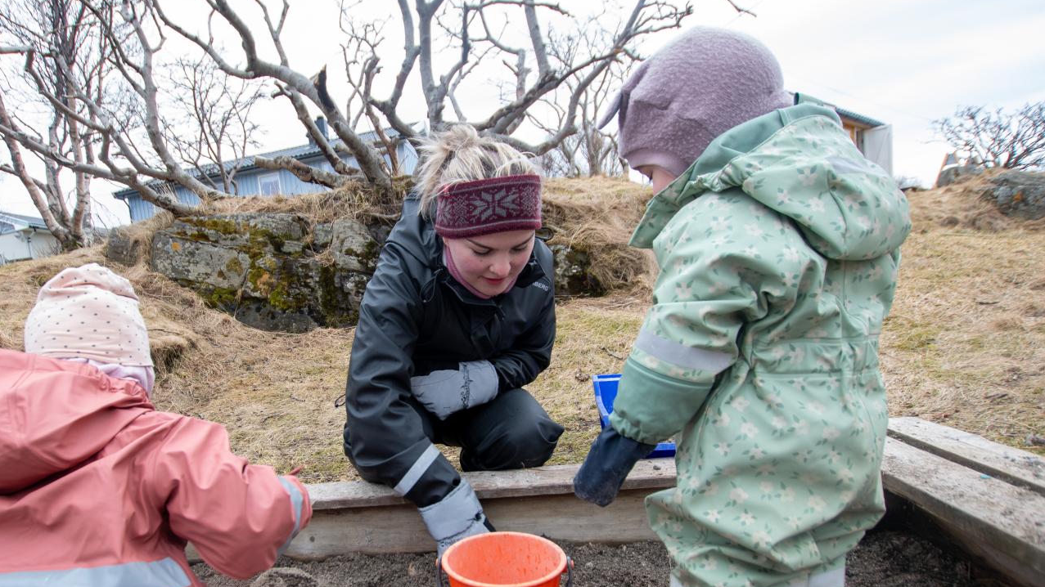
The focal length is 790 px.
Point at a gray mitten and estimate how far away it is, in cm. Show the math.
Location: (457, 388)
Endpoints: (414, 396), (497, 378)
Apparent size = sqrt((497 - 414)^2 + (396 - 378)^2) = 85 px
Actual size ≈ 16.9 cm
Depth = focal length * actual size / apparent size = 790 * 16.9 / 85 = 157.1 cm
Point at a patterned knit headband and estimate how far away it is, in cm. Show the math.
Location: (488, 207)
Endpoints: (436, 216), (539, 197)
Apparent size = sqrt((539 - 436)^2 + (216 - 197)^2) = 105 px
Actual size ≈ 16.6 cm
Depth = focal length * actual size / apparent size = 790 * 16.6 / 105 = 124.9 cm
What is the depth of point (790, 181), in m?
0.874
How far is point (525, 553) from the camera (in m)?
1.177
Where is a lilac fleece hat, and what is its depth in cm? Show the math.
Location: (694, 96)
Endpoints: (618, 140), (771, 52)
Apparent size = sqrt((771 - 618)^2 + (140 - 52)^2) = 177 px
Actual size ≈ 22.1 cm
Depth = focal length * actual size / apparent size = 790 * 22.1 / 177 = 98.6 cm
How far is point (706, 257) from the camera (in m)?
0.881
